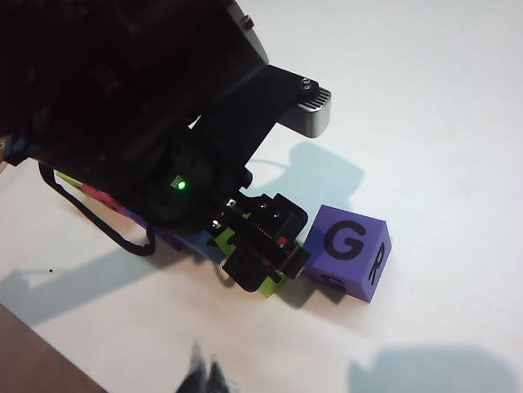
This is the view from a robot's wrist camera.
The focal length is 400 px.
Query: How deep is the purple block at 348,244 relative to the fingertips, in the gripper's pointing direction? In inches, please.
Result: About 6.9 inches.
Query: Find the left/right offset of the purple block at 348,244 relative to the tips of the gripper. In inches, please.
Result: 3.2 inches to the right.
